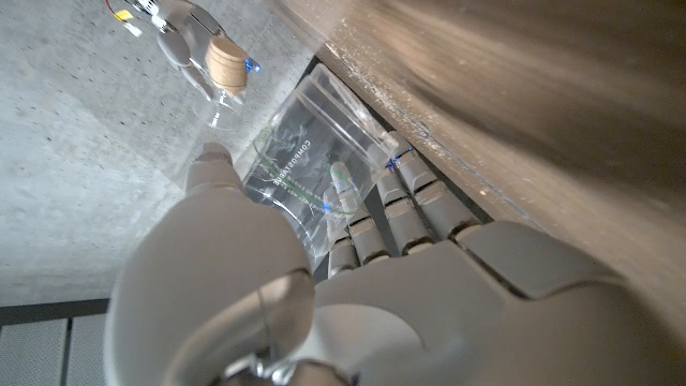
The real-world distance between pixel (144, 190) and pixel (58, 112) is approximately 355 mm.
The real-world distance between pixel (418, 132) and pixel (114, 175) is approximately 1129 mm.
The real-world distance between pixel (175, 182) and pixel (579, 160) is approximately 1267 mm.
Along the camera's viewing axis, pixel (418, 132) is 364 mm out.
